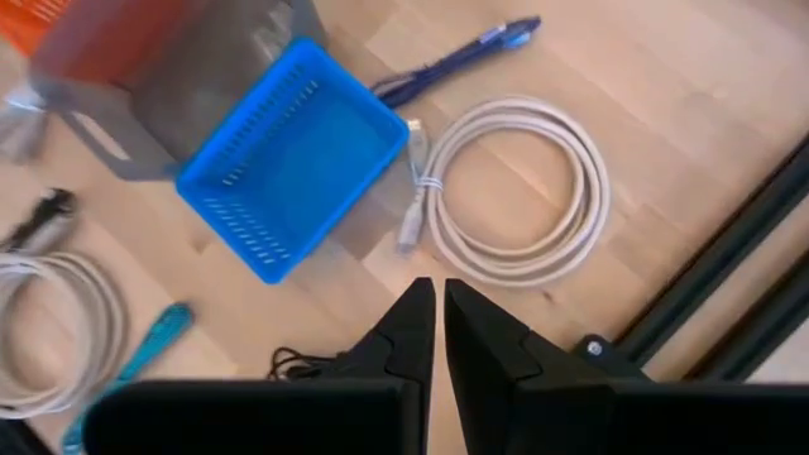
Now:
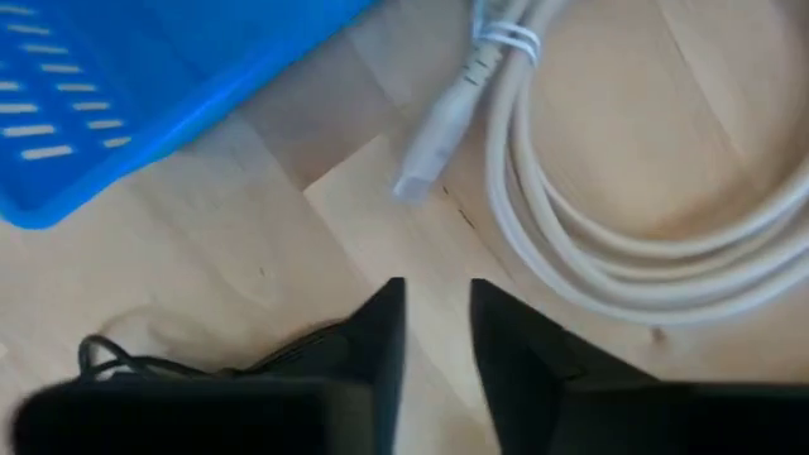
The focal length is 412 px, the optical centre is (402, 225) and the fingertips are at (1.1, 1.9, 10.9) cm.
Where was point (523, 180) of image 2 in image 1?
[449, 234]
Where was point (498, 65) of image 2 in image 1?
[425, 193]
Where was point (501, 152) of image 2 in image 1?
[435, 225]
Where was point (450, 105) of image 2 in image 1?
[411, 211]
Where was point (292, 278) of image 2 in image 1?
[362, 304]
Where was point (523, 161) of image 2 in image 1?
[445, 226]
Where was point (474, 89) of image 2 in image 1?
[418, 203]
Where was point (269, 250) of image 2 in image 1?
[350, 293]
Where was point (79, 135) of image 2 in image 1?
[274, 254]
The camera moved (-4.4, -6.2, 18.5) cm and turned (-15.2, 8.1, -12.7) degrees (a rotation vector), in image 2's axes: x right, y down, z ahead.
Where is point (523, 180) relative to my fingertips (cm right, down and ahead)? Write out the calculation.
In image 1: (449, 234)
Lens distortion: small
Corrected for the turn = (449, 234) rotated by (15.2, -8.1, 12.7) degrees = (400, 128)
Shift in x = 400 - 523 = -123 px
Pixels from centre = 400 - 402 = -2 px
Depth = (focal length · move right - pixels from centre · move ahead) / shift = (412 · (-4.4) - (-2) · 18.5) / (-123) = (-1812.8 - (-37)) / (-123) = -1775.8 / (-123) = 14.4 cm
Right of the camera = (x - centre x) · depth / focal length = (523 - 402) · 14.4 / 412 = 4.2 cm
Down from the camera = (y - centre y) · depth / focal length = (180 - 225) · 14.4 / 412 = -1.6 cm
Offset = (right, down, depth) - fingertips = (4.2, -1.6, 14.4) - (1.1, 1.9, 10.9) = (3.1, -3.5, 3.5) cm
Between the fingers? no
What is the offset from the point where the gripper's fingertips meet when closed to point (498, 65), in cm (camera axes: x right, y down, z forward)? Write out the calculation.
In image 1: (425, 193)
Lens distortion: small
Corrected for the turn = (425, 193) rotated by (15.2, -8.1, 12.7) degrees = (386, 78)
Shift in x = 386 - 498 = -112 px
Pixels from centre = 386 - 402 = -16 px
Depth = (focal length · move right - pixels from centre · move ahead) / shift = (412 · (-4.4) - (-16) · 18.5) / (-112) = (-1812.8 - (-296)) / (-112) = -1516.8 / (-112) = 13.5 cm
Right of the camera = (x - centre x) · depth / focal length = (498 - 402) · 13.5 / 412 = 3.1 cm
Down from the camera = (y - centre y) · depth / focal length = (65 - 225) · 13.5 / 412 = -5.2 cm
Offset = (right, down, depth) - fingertips = (3.1, -5.2, 13.5) - (1.1, 1.9, 10.9) = (2.0, -7.1, 2.6) cm
Between the fingers? no
